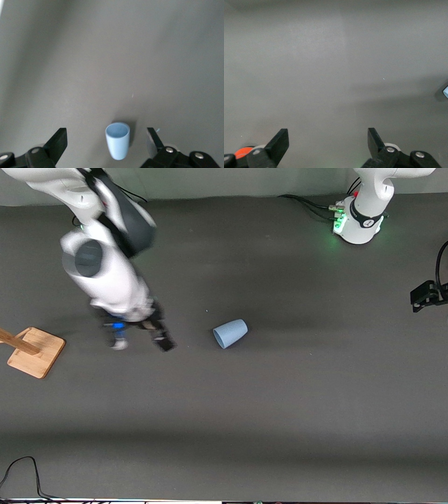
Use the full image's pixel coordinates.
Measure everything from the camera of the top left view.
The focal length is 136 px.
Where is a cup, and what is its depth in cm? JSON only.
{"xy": [118, 140], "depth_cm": 41.6}
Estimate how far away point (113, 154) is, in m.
0.454
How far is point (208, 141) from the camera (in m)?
0.465
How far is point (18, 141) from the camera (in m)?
0.547
